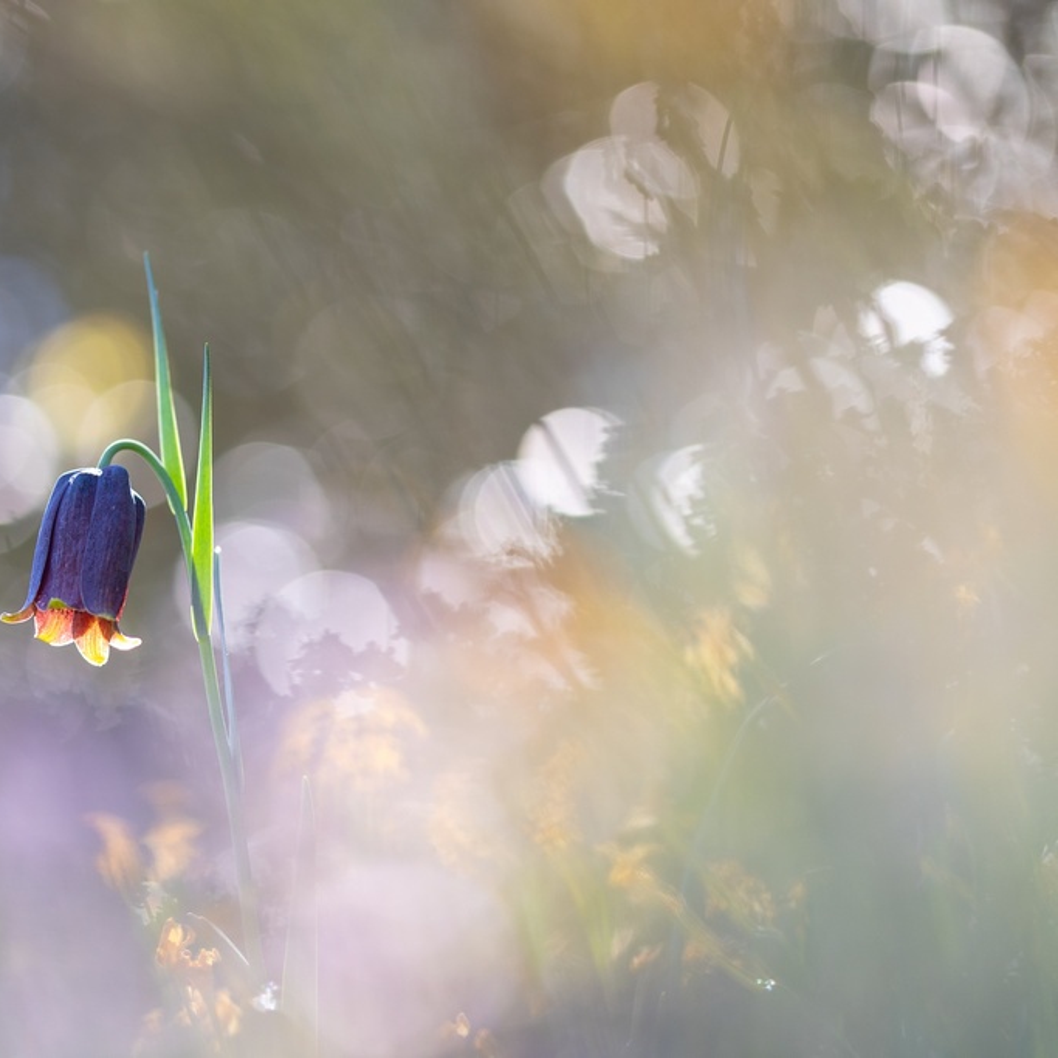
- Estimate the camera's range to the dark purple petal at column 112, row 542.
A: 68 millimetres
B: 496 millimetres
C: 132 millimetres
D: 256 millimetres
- D
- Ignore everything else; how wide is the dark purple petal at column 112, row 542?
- 8 millimetres
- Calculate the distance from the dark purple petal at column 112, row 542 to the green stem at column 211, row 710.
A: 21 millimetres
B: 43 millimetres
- B
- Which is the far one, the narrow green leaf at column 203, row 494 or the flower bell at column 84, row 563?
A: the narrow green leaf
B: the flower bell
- B
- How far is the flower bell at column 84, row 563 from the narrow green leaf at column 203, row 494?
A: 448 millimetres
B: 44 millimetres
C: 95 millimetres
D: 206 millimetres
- B
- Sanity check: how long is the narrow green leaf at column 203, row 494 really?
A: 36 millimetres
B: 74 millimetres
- A
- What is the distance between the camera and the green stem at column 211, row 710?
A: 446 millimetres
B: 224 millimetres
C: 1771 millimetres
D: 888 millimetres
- B
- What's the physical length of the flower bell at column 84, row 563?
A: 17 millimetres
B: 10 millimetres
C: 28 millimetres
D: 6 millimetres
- C
